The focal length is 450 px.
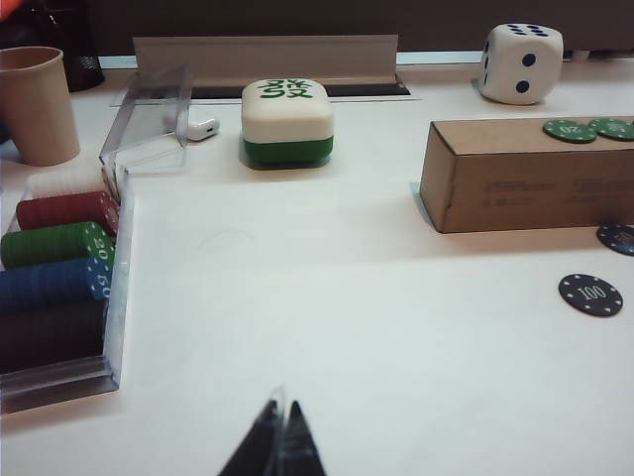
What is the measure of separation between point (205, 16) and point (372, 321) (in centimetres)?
54.9

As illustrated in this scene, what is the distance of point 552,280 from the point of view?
0.31 metres

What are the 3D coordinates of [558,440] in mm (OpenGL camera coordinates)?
(113, -98, -220)

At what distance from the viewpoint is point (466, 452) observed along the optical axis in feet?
0.71

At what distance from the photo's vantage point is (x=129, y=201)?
36.5 centimetres

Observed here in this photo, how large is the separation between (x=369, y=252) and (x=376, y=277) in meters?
0.03

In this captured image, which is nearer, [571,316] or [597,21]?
[571,316]

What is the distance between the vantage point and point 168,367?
0.830 feet

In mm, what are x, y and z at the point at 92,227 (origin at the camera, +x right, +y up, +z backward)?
(-153, 8, -297)

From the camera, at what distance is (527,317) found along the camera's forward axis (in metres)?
0.28

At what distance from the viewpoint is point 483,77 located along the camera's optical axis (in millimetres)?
596

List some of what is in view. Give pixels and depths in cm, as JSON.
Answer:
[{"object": "large die", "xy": [522, 61], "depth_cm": 55.0}, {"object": "earbud", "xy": [203, 128], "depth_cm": 48.0}, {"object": "white-and-green case", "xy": [288, 123], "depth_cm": 40.8}, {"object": "paper cup", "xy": [39, 104], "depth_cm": 40.4}]

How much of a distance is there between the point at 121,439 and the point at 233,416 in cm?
5.4

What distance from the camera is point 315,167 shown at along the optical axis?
0.44 m

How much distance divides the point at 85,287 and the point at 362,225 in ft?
0.66

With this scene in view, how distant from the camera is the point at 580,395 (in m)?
0.24

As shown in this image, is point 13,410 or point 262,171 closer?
point 13,410
